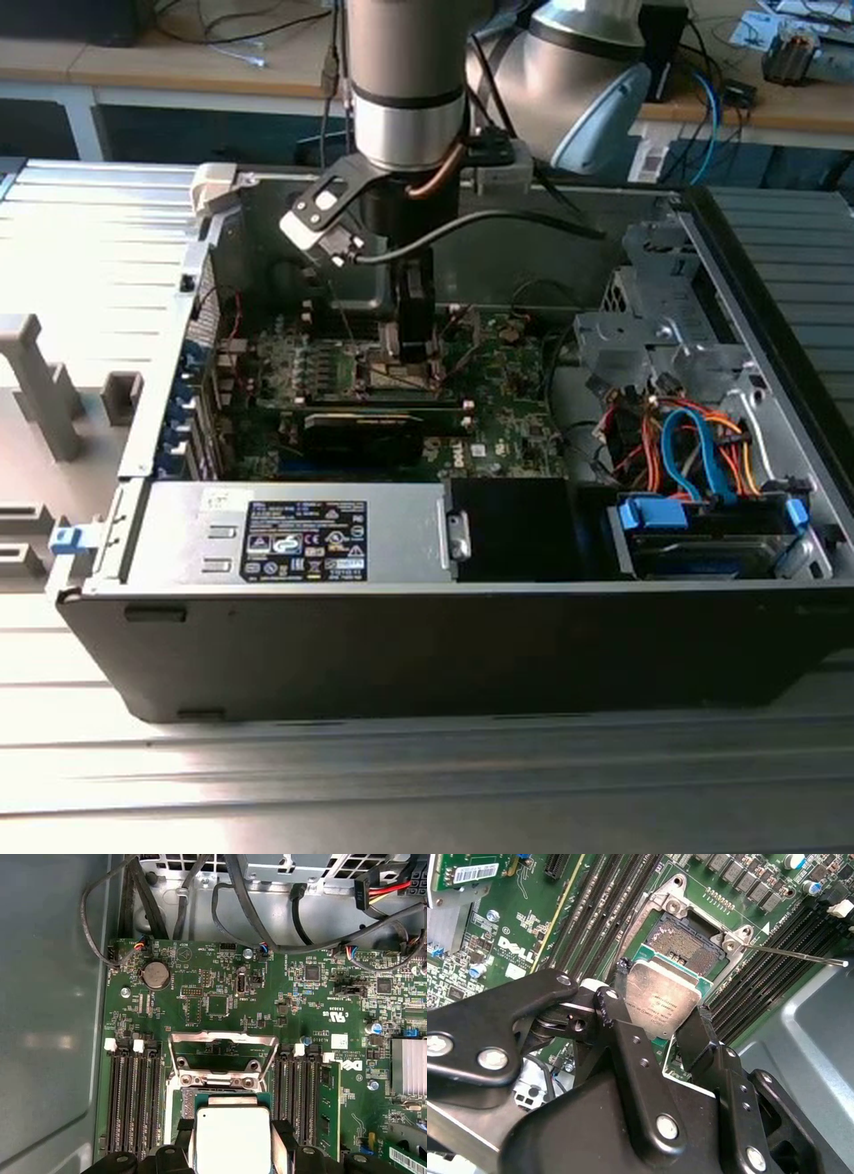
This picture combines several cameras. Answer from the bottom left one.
<question>How far is the cpu cover at 223,1037 away from the surface at 201,1064? Answer in m.</question>
<answer>Approximately 0.030 m.</answer>
<question>How far is the green board at 220,1004 away from the surface at 329,985? Answer in m.</question>
<answer>Approximately 0.088 m.</answer>
<question>How far is the surface at 322,1085 away from the surface at 384,1134? Answer in m.</question>
<answer>Approximately 0.052 m.</answer>
<question>How far is the surface at 19,1100 away from the surface at 29,1060? Answer in m.</question>
<answer>Approximately 0.019 m.</answer>
<question>Tell me how far into the scene the cpu cover at 223,1037 sits, measured from the camera. Answer in m.</question>
<answer>Approximately 0.191 m.</answer>
<question>What's the distance from my viewpoint to the green board at 220,1004? Answer in m.</question>
<answer>Approximately 0.207 m.</answer>
<question>For the surface at 19,1100 and the surface at 201,1064, which is farther from the camera?</question>
<answer>The surface at 201,1064.</answer>
